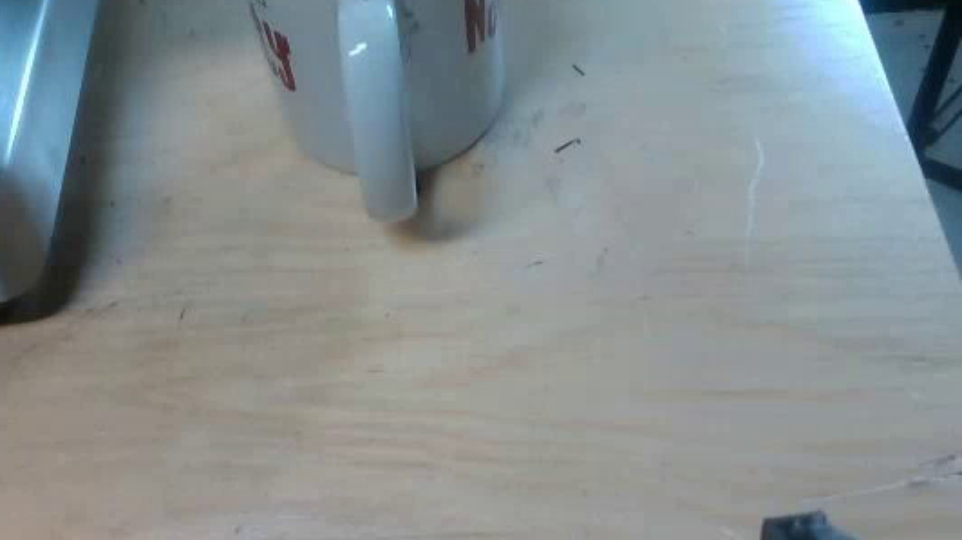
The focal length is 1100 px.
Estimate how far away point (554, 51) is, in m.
0.401
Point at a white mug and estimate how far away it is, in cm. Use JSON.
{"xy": [384, 46], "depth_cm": 29.8}
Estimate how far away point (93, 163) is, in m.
0.399
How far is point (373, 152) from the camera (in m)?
0.317
